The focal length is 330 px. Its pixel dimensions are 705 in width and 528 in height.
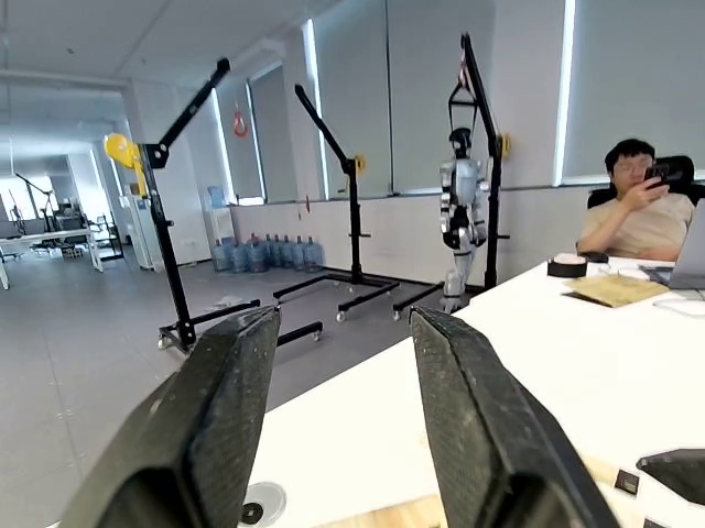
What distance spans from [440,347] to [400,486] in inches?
12.86

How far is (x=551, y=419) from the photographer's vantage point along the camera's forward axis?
57 mm

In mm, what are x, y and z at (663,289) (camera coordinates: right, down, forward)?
(799, 5, 856)

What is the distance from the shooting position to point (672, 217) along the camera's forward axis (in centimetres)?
120.2

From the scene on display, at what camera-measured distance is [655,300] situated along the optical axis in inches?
31.65

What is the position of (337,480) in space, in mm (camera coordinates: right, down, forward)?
(-15, 202, 351)

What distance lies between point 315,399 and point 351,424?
7.5 cm

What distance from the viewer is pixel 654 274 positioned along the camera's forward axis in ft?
3.119

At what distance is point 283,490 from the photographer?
0.341 meters

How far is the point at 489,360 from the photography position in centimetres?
6.7

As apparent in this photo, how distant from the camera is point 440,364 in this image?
7.6 cm

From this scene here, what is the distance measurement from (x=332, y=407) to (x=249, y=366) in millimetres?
422

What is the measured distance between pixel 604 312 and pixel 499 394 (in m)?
0.878

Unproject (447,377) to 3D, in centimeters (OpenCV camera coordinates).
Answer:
(2.0, 1.9, 7.1)

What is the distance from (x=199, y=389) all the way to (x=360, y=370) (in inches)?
20.34

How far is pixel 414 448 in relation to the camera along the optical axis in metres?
0.394

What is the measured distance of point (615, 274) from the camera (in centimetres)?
97.5
